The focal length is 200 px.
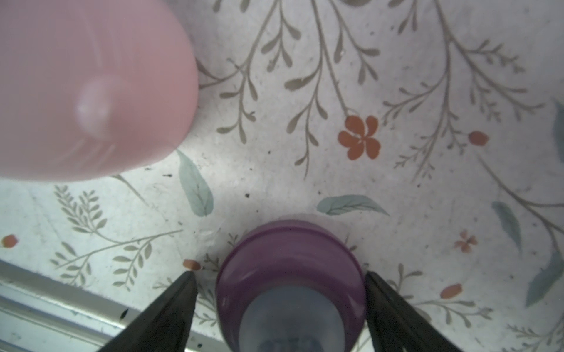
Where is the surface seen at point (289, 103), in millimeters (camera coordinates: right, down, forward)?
(4, -26, 79)

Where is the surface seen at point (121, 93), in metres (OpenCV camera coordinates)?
(-0.039, -0.018, 0.048)

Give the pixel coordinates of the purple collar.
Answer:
[290,267]

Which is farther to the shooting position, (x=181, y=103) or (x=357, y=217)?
(x=357, y=217)

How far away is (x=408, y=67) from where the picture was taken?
7.6 cm

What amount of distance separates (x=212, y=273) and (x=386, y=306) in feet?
0.253

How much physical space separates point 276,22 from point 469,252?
0.423 ft

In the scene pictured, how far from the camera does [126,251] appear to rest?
0.313 ft

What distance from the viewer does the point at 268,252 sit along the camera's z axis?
0.252 feet

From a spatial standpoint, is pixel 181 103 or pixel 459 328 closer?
pixel 181 103

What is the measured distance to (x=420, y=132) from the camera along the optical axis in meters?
0.081

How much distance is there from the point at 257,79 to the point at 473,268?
0.430 feet

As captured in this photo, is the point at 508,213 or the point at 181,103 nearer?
the point at 181,103

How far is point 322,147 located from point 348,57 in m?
0.033

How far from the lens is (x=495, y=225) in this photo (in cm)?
9.1

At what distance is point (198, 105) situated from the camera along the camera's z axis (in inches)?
3.15

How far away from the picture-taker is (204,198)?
0.291ft

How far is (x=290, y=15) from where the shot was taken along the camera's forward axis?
0.237ft
